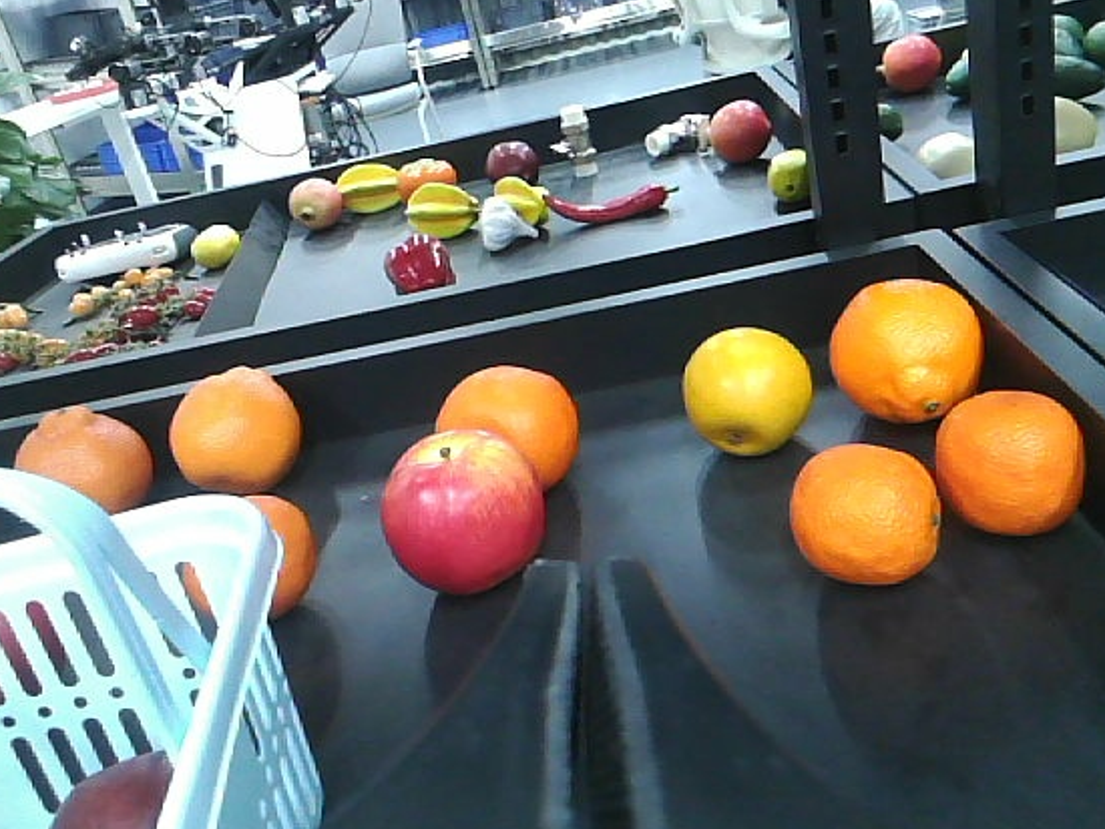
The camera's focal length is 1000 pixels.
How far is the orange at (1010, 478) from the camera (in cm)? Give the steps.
True span ≈ 7.6 cm
Endpoints: (1010, 390), (1010, 534)
Span in the image = 534 − 390 = 144 px
Distance from the camera = focal length × true span ÷ span in the image = 1000 × 7.6 ÷ 144 = 52.8 cm
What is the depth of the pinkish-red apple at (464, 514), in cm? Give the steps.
True span ≈ 9.8 cm
Endpoints: (426, 436), (498, 582)
Span in the image = √((498 − 426)² + (582 − 436)²) = 163 px
Distance from the camera = focal length × true span ÷ span in the image = 1000 × 9.8 ÷ 163 = 60.1 cm
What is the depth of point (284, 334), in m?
0.914
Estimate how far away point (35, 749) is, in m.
0.466
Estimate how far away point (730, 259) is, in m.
0.886
